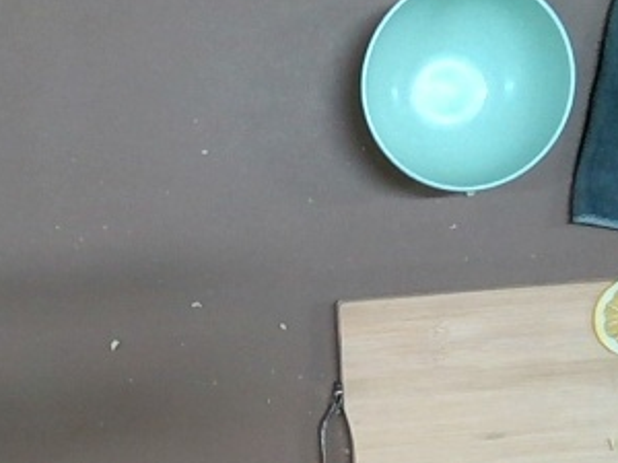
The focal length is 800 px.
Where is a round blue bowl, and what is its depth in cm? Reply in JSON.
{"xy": [468, 79], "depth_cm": 53.3}
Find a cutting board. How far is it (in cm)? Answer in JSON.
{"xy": [518, 449], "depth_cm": 57.5}
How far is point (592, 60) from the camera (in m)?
0.543
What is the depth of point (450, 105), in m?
0.538
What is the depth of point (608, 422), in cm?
57.0
